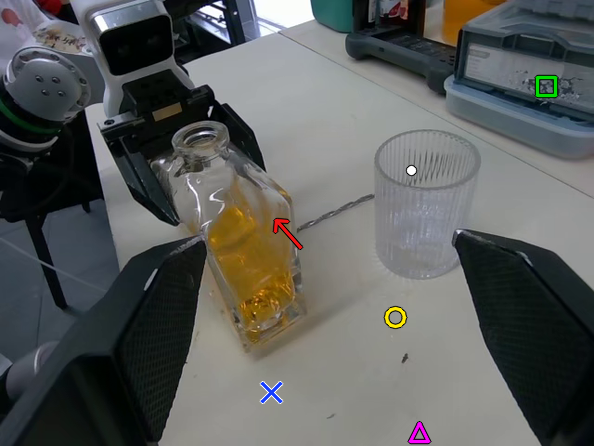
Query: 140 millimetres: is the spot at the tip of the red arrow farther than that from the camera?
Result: yep
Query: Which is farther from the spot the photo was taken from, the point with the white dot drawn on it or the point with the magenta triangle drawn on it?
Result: the point with the white dot drawn on it
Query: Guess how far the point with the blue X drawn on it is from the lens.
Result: 237 millimetres
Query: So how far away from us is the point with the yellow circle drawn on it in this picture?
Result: 264 millimetres
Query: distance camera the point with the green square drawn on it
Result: 348 millimetres
